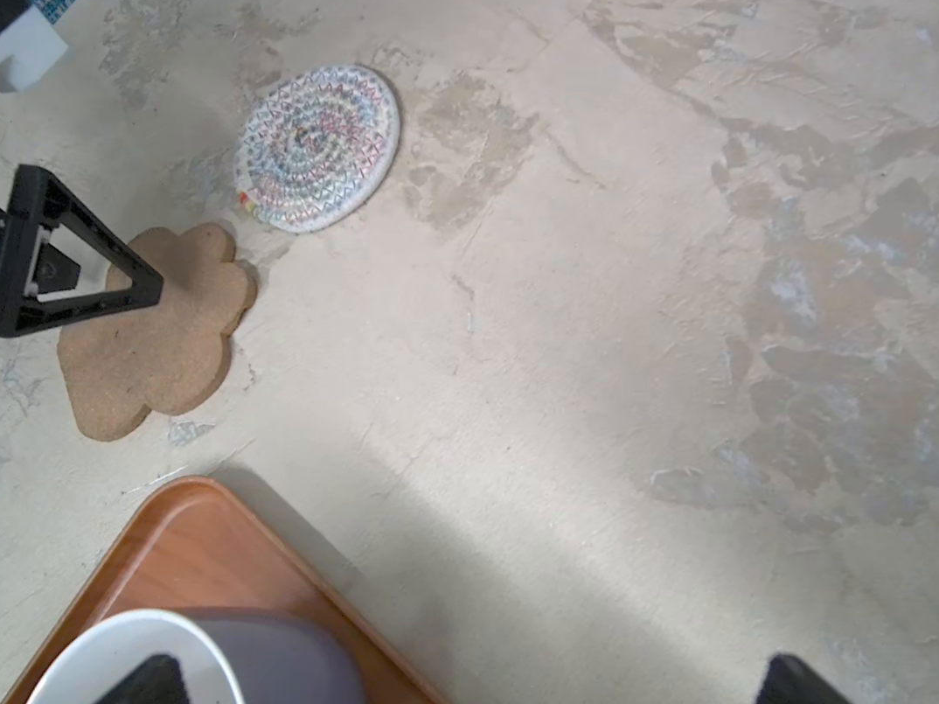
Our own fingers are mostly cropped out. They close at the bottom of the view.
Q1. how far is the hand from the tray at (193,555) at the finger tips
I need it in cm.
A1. 23.0

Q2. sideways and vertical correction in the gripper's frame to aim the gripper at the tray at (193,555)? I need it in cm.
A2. left: 12.9, down: 11.6

